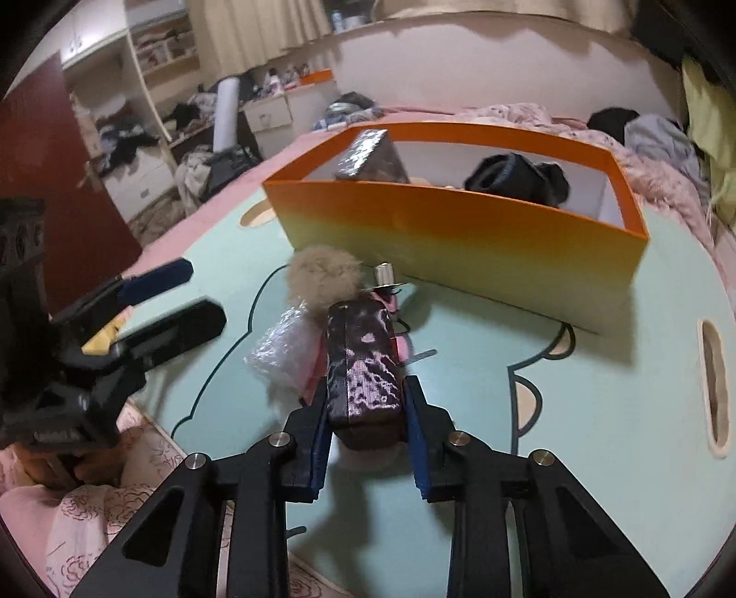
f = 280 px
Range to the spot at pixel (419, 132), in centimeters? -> 21.4 cm or so.
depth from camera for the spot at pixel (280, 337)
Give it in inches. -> Around 5.0 in.
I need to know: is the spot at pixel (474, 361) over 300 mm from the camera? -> no
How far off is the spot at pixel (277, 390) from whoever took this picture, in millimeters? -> I'd say 147 mm.
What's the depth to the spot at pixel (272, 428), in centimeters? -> Somewhere near 13.3 cm.
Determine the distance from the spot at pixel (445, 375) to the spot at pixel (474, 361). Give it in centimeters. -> The distance is about 1.6 cm.
